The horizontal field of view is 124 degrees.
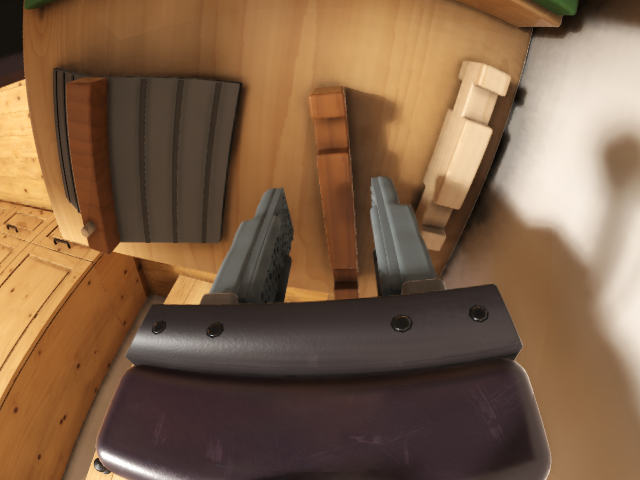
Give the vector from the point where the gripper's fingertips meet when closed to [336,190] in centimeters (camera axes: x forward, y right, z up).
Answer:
(2.7, 0.5, 1.3)

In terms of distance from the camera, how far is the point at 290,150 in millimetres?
202

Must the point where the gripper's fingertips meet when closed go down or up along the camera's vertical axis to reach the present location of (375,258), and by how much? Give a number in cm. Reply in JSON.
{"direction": "down", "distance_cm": 2.6}

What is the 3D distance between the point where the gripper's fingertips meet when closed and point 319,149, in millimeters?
43

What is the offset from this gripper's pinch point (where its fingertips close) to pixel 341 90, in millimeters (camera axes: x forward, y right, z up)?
(-2, 7, 66)

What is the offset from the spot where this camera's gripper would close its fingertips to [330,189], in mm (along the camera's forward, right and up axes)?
(27, 1, 13)

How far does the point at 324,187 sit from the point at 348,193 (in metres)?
0.015

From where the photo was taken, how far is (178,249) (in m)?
0.265

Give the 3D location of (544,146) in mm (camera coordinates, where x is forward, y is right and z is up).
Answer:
(135, 134, 56)

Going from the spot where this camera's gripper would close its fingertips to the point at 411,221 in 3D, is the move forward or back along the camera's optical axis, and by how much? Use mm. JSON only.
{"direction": "back", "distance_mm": 47}

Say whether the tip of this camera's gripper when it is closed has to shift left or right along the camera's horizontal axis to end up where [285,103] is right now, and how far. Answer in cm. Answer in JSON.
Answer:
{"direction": "left", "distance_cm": 2.8}

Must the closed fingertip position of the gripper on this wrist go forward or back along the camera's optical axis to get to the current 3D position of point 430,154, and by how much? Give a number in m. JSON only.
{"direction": "forward", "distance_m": 0.043}

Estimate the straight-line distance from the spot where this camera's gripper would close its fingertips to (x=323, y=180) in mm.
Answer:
30

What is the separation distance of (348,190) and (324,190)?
15 mm

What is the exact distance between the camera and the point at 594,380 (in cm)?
7.7

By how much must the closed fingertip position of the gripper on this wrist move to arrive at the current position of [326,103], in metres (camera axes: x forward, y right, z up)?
(-0.004, -0.002, 0.056)

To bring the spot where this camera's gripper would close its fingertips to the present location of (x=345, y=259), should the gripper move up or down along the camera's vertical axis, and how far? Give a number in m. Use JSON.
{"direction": "down", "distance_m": 0.032}

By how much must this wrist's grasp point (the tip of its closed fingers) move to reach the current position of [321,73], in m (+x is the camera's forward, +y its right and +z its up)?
(0.016, -0.004, 0.089)

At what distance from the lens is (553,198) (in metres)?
0.127

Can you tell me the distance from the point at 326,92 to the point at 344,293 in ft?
0.492
